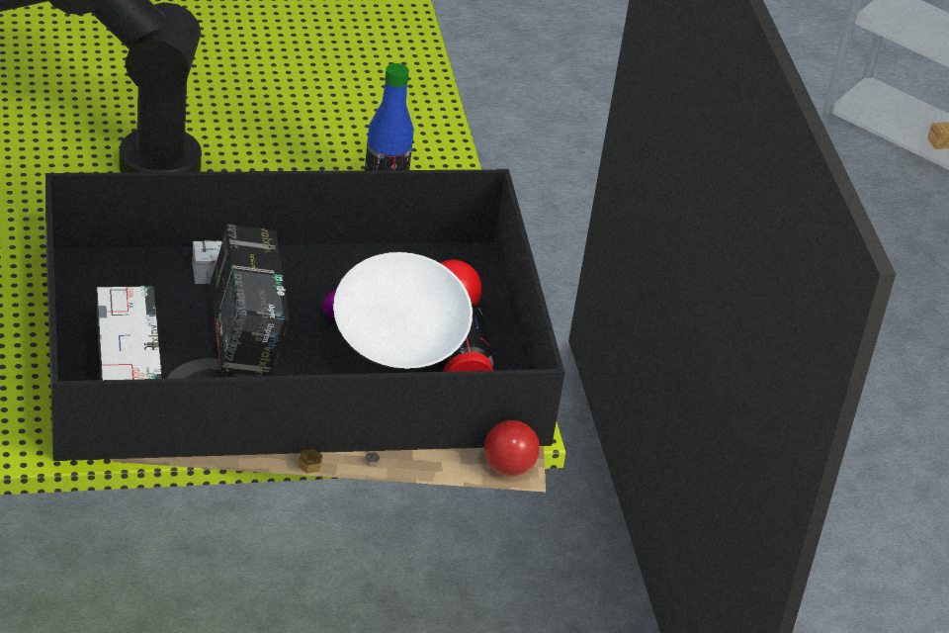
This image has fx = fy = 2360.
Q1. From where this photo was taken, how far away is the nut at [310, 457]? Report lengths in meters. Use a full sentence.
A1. The nut at [310, 457] appears at a camera distance of 2.81 m.

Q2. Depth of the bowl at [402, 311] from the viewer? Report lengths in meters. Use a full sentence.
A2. Relative to the camera, the bowl at [402, 311] sits at a depth of 2.94 m.

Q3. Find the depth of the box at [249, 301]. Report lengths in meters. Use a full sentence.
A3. The distance between the lens and the box at [249, 301] is 2.83 m.

